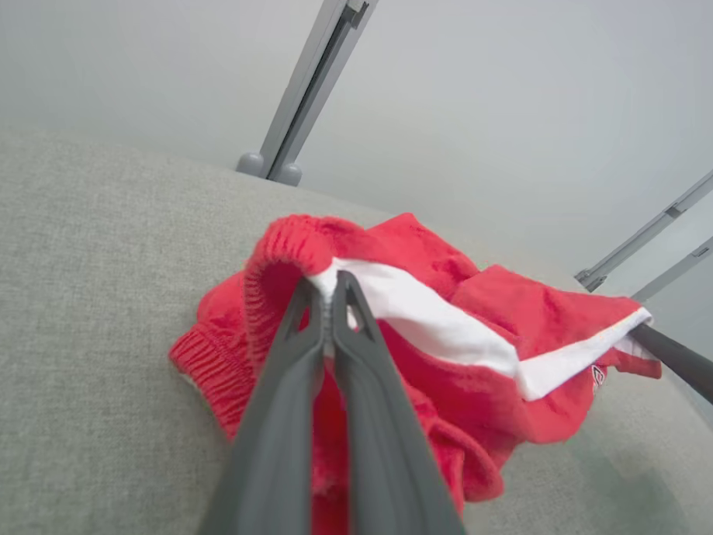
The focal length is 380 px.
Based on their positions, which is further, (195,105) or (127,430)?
(195,105)

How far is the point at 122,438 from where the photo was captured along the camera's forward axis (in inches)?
5.48

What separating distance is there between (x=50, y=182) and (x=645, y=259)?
1.331 metres

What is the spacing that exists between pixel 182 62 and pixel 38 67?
6.77 inches

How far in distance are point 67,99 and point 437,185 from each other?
62.1 centimetres

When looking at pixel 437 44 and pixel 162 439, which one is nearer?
pixel 162 439

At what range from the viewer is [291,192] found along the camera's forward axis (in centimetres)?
34.6

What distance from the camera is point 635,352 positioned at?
265mm

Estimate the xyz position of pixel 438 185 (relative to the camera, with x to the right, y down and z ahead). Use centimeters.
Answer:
(16.4, -16.4, 76.7)

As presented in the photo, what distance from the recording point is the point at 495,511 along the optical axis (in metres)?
0.204

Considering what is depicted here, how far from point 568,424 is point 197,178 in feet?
0.963

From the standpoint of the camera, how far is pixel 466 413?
0.148 meters

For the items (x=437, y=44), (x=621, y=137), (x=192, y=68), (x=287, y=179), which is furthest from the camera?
(x=621, y=137)

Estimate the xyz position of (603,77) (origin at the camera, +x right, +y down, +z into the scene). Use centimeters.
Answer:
(44.6, -34.4, 68.6)

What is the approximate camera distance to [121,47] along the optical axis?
44.3cm

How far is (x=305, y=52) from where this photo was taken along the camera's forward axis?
517 millimetres

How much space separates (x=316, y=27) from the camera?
49.7 cm
